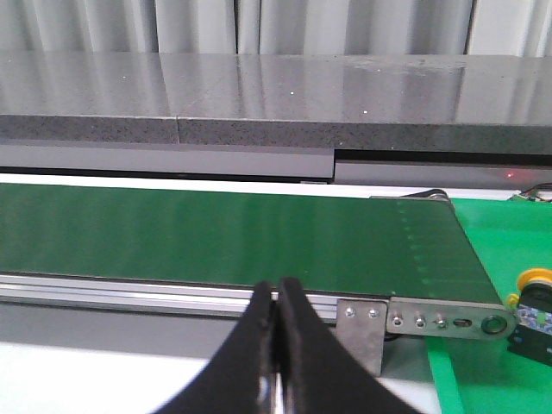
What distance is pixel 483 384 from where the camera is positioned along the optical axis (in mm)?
304

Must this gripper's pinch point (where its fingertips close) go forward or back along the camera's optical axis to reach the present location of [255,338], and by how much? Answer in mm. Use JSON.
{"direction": "back", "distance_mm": 33}

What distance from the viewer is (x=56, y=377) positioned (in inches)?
12.50

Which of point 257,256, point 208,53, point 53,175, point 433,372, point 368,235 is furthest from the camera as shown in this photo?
point 208,53

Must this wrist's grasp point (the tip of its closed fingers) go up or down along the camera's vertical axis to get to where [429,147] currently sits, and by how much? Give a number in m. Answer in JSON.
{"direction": "up", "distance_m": 0.098}

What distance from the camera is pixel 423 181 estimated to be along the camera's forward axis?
0.606m

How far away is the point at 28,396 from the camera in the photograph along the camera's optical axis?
30.3cm

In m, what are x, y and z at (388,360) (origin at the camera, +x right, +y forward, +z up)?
(0.088, 0.327, -0.125)

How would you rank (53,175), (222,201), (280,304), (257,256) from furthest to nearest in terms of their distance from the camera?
(53,175) > (222,201) > (257,256) > (280,304)

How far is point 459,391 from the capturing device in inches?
11.75

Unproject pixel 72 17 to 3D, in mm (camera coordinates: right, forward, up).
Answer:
(-541, 1151, 481)

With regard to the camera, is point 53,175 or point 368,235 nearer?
point 368,235

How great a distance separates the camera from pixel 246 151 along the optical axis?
60.5 centimetres

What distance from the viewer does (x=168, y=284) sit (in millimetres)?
306

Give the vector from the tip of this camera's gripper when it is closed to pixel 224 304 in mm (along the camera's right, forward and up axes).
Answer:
(-38, 189, -45)

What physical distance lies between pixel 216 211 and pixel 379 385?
33.7 centimetres

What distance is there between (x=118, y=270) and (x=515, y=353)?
1.009 ft

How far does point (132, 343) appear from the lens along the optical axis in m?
0.347

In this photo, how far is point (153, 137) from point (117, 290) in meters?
0.325

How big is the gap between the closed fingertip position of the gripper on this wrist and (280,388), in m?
0.020

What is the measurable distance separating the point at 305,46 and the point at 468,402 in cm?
98.2

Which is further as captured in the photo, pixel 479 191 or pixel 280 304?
pixel 479 191

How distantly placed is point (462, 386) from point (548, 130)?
385mm

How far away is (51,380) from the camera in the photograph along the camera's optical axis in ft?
1.034

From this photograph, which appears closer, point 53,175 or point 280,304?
point 280,304

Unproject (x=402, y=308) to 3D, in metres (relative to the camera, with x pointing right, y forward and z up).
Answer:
(0.086, 0.284, -0.074)

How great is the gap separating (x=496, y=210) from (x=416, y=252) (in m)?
0.207
